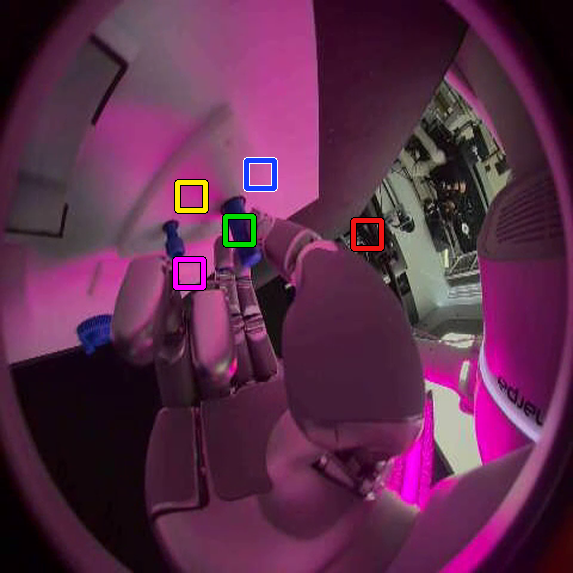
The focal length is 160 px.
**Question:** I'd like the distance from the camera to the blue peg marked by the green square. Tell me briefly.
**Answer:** It's about 115 mm away.

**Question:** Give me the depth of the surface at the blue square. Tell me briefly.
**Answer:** About 115 mm.

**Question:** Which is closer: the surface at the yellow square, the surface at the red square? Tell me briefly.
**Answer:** The surface at the yellow square, I think.

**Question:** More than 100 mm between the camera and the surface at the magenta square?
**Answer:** Yes

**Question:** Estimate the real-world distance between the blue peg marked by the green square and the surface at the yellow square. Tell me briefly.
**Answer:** About 40 mm apart.

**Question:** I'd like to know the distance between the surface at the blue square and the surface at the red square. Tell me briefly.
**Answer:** I get 591 mm.

